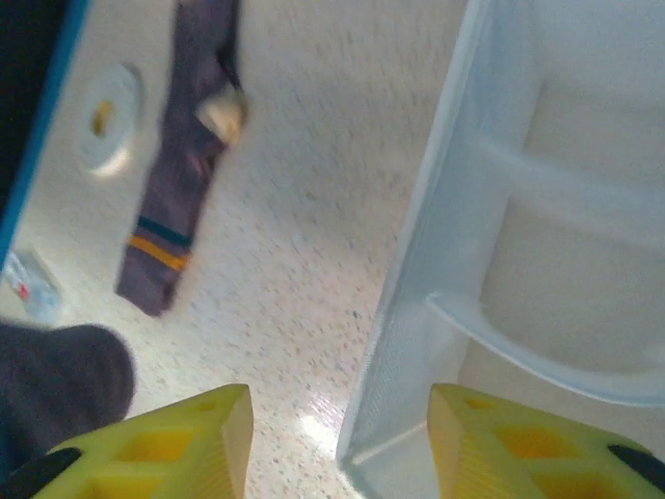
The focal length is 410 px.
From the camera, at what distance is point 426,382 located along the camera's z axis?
0.187 m

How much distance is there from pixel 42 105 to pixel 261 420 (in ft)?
1.906

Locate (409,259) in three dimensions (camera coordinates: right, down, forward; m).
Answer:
(0.026, 0.002, 0.138)

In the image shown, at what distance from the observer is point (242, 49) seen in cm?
35.3

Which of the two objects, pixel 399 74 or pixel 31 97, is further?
pixel 31 97

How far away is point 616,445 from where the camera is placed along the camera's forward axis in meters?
0.063

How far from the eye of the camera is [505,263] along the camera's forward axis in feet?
0.722

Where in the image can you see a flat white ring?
(109, 129)

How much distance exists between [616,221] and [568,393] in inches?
3.42

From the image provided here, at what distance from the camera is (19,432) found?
3.56 inches

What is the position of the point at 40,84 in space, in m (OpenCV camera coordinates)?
(-0.425, -0.244, 0.581)

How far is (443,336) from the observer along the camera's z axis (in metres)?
0.189

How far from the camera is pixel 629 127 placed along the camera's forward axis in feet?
0.648

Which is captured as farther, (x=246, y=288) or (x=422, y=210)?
(x=246, y=288)

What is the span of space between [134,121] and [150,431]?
0.427 metres

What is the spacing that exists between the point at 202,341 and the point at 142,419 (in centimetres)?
27.4

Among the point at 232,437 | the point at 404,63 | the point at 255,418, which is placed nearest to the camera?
the point at 232,437

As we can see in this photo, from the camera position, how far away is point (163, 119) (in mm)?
377
